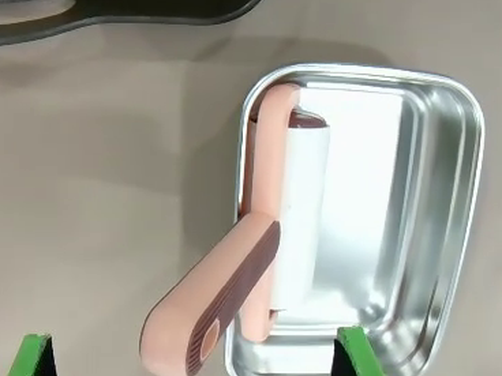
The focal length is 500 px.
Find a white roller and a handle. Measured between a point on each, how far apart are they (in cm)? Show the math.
White roller: at (307, 141), depth ~ 23.1 cm
Handle: at (183, 327), depth ~ 14.3 cm
Difference in the image plane ~ 8.9 cm
Depth difference = 23.1 - 14.3 = 8.8 cm
Straight-line distance = sqrt(difference in the image plane**2 + depth difference**2) = sqrt(8.9**2 + 8.8**2) = 12.5 cm
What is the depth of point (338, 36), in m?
0.260
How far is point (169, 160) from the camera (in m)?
0.286
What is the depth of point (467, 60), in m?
0.261
